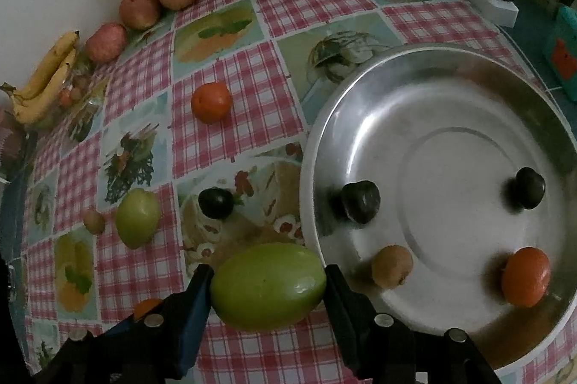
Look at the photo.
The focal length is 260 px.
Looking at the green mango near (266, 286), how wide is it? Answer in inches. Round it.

Maybe 2 in.

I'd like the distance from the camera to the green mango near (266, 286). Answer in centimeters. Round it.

The camera is 10 cm from the green mango near (266, 286).

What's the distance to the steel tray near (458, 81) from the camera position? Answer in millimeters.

It's about 149 mm away.

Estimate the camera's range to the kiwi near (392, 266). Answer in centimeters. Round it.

Somewhere near 13 cm.

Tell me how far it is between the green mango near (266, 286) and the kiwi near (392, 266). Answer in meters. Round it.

They're about 0.08 m apart.

